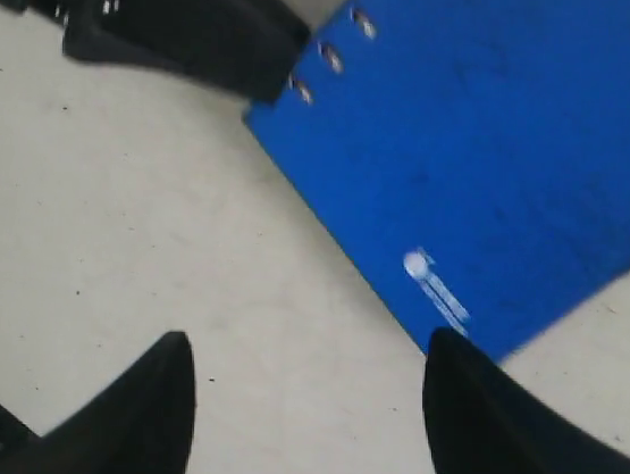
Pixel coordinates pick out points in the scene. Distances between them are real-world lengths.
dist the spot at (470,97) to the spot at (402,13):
3.6 cm.
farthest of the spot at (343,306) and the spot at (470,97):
The spot at (343,306).
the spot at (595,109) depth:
16.7 cm.
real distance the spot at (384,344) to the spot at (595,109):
14.4 cm.
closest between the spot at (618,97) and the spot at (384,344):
The spot at (618,97).
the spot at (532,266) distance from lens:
18.3 cm.
